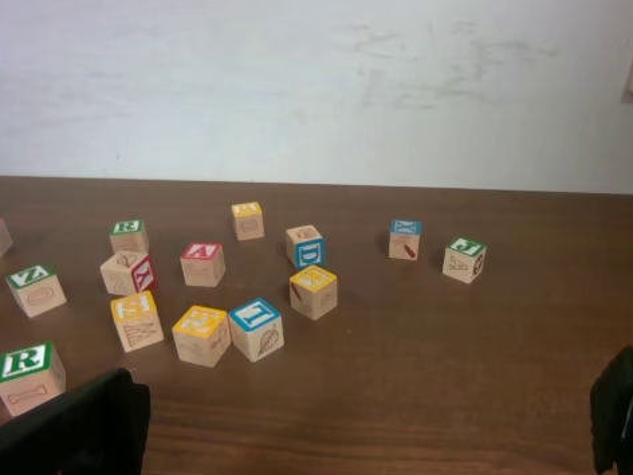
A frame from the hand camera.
Question: What's the depth of pixel column 330, row 69 in this frame? (Unit: cm) Tell me briefly.
Answer: Relative to the camera, pixel column 330, row 69 sits at a depth of 56.2 cm.

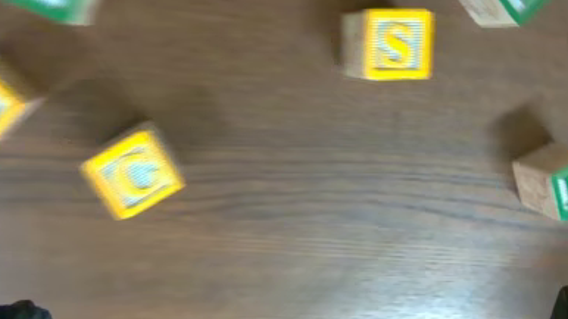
Question: What's the depth of pixel column 481, row 262 in this frame? (Unit: cm) Tell me briefly.
Answer: Relative to the camera, pixel column 481, row 262 sits at a depth of 28.9 cm.

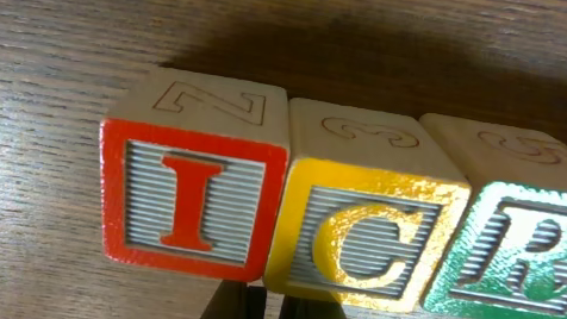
Question: What's the depth of pixel column 432, row 218 in this frame? (Unit: cm) Tell me briefly.
Answer: Relative to the camera, pixel column 432, row 218 sits at a depth of 6.6 cm.

